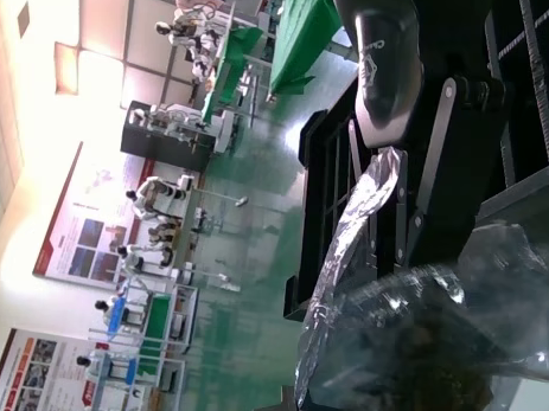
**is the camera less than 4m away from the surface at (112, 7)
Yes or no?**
no

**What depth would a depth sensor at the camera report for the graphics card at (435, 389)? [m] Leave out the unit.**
0.21

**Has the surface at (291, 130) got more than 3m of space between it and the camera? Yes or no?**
yes

